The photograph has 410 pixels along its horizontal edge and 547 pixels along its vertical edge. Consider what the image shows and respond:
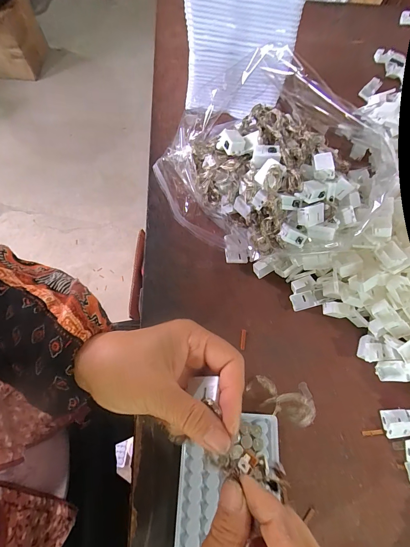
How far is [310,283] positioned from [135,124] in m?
1.285

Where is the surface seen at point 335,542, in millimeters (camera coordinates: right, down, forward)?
(120, 246, 259)

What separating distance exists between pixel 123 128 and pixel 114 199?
1.228ft

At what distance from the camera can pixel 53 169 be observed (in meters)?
1.266

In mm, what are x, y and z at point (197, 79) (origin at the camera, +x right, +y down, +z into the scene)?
(-11, -260, 379)

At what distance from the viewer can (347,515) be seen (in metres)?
0.266

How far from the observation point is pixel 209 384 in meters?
0.198

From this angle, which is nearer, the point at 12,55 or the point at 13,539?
the point at 13,539

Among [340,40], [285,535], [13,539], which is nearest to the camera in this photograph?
[285,535]

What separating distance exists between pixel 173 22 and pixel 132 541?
727mm

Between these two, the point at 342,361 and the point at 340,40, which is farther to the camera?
the point at 340,40

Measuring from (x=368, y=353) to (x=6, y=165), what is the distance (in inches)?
59.57

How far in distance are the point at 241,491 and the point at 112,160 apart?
1396mm

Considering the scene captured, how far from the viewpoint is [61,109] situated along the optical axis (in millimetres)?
1351

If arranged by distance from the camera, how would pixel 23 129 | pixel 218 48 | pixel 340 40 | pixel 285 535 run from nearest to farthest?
1. pixel 285 535
2. pixel 218 48
3. pixel 340 40
4. pixel 23 129

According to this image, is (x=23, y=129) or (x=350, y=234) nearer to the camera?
(x=350, y=234)

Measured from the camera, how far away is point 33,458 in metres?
0.296

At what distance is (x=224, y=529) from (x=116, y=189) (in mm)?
1287

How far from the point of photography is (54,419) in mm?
320

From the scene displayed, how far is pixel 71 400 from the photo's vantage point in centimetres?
21.6

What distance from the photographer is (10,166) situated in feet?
4.072

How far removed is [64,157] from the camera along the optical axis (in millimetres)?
1298

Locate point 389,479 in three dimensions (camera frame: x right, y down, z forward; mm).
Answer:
(184, 204, 281)
